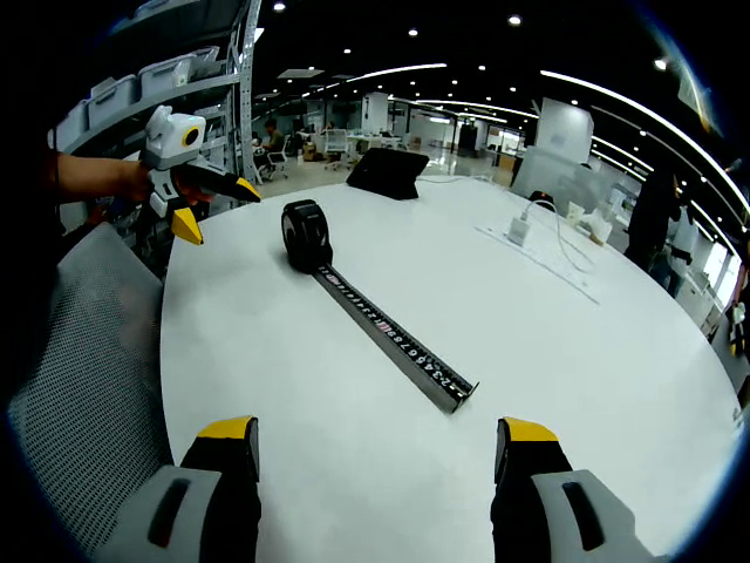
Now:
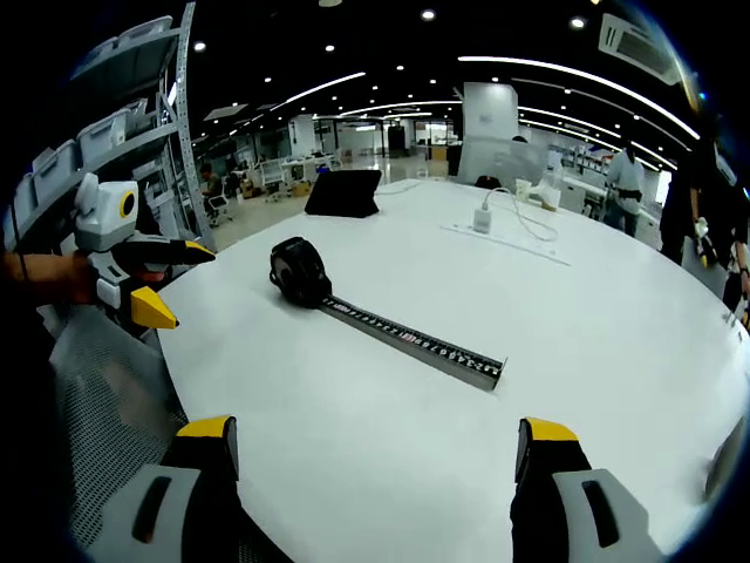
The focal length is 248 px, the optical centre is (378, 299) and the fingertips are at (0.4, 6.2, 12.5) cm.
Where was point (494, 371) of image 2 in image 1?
[460, 392]
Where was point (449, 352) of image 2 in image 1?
[419, 355]
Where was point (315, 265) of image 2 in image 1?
[316, 230]
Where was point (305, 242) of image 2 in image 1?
[315, 206]
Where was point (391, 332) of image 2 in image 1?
[369, 316]
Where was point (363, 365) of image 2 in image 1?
[329, 341]
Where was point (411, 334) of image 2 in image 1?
[388, 324]
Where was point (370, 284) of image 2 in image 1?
[374, 264]
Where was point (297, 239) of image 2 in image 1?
[308, 202]
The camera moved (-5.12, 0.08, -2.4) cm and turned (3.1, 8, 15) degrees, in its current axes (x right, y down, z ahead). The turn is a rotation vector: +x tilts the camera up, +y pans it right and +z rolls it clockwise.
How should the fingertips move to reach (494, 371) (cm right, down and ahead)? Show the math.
Same point in image 1: (460, 392)
Lens distortion: too large to triangulate
Estimated depth ~ 20.9 cm
Right of the camera ~ 10.9 cm
Down from the camera ~ 6.7 cm
From the fingertips = (right, down, depth) - fingertips = (10.9, 6.7, 20.9) - (0.4, 6.2, 12.5) = (10.5, 0.5, 8.4) cm
Is that point where the fingertips would close? no
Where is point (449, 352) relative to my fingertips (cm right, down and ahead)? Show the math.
Same point in image 1: (419, 355)
Lens distortion: small
Corrected for the turn = (419, 355) rotated by (-3.1, -8, -15) degrees = (399, 360)
Parallax in x = 399 - 449 = -50 px
Pixels from centre = 399 - 378 = 21 px
Depth = (focal length * move right - pixels from centre * move ahead) / parallax = (248 * (-5.12) - 21 * (-2.4)) / (-50) = (-1269.76 - (-50.4)) / (-50) = -1219.36 / (-50) = 24.4 cm
Right of the camera ~ 7.3 cm
Down from the camera ~ 5.4 cm
From the fingertips = (right, down, depth) - fingertips = (7.3, 5.4, 24.4) - (0.4, 6.2, 12.5) = (6.9, -0.8, 11.9) cm
Is that point where the fingertips would close? no
